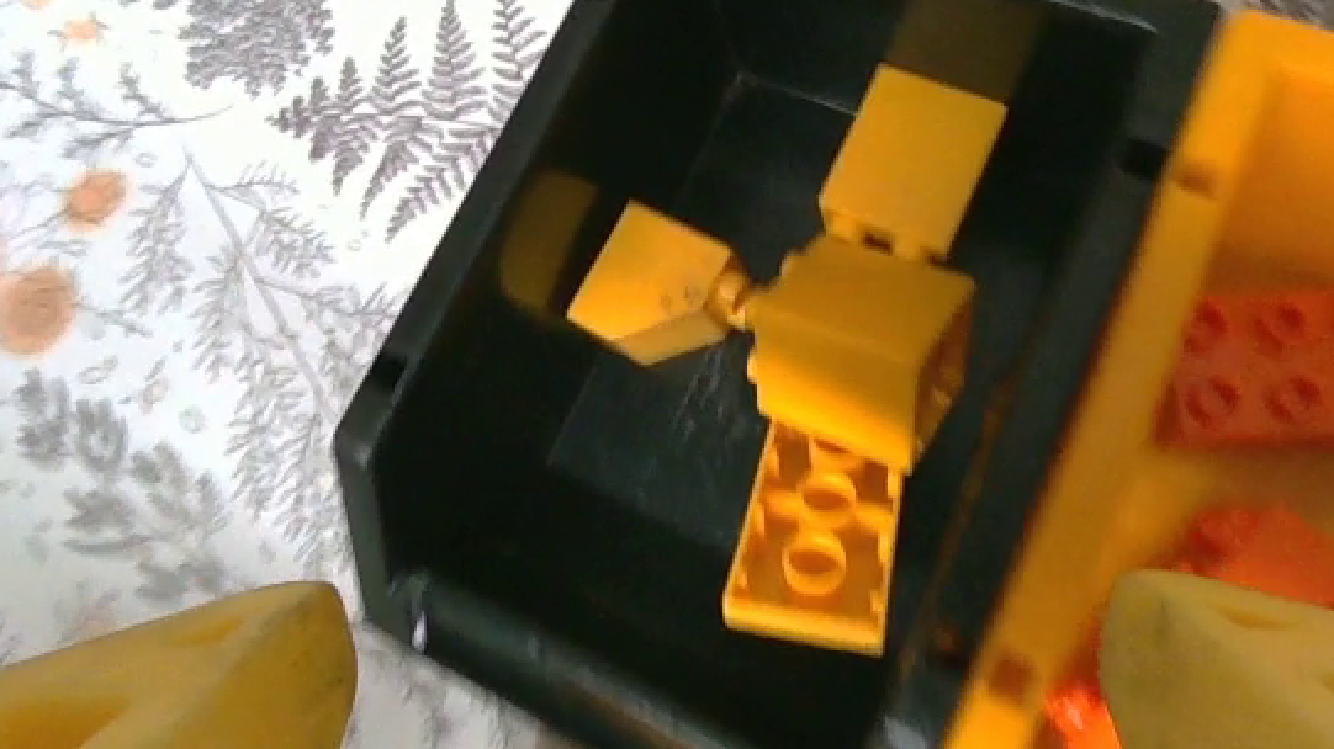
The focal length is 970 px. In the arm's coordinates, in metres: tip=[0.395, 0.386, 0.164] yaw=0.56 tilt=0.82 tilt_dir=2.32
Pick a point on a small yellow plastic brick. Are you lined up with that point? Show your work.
Small yellow plastic brick: at (814, 553)
Spot straight below the gripper: (829, 621)
Offset right in the picture ≈ -0.003 m
Offset up in the picture ≈ 0.014 m
Picture right, in the arm's axes = (cos(yaw), sin(yaw)) = (cos(0.56), sin(0.56)) = (0.847, 0.531)
Picture up, in the arm's axes = (-sin(yaw), cos(yaw)) = (-0.531, 0.847)
Move = offset right × picture right + offset up × picture up = -0.003 × (0.847, 0.531) + 0.014 × (-0.531, 0.847) = (-0.010, 0.010) m
Target = tip + move = (0.395, 0.386) + (-0.010, 0.010) = (0.385, 0.396) m
Distance to move = √((-0.010)² + 0.010²) = 0.014 m
Lined up (within 0.02 m)? 0.014 < 0.02, so yes
